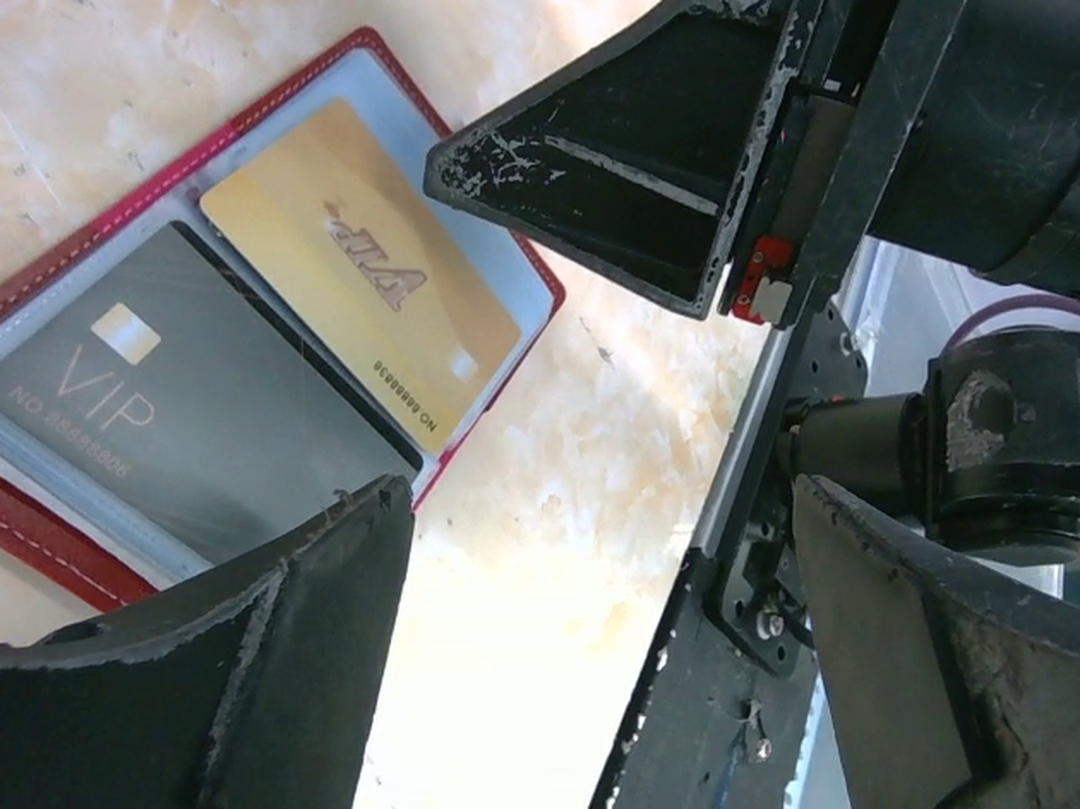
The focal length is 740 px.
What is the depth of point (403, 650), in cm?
20.5
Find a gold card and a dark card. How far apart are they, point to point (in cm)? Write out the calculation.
Gold card: at (318, 209), depth: about 19.0 cm
Dark card: at (162, 384), depth: about 15.6 cm
Offset across the image: about 5.0 cm
Depth offset = 19.0 - 15.6 = 3.4 cm
Straight-line distance = sqrt(offset across the image^2 + depth offset^2) = sqrt(5.0^2 + 3.4^2) = 6.0 cm
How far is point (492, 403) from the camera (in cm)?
23.7
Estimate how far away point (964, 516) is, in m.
0.283
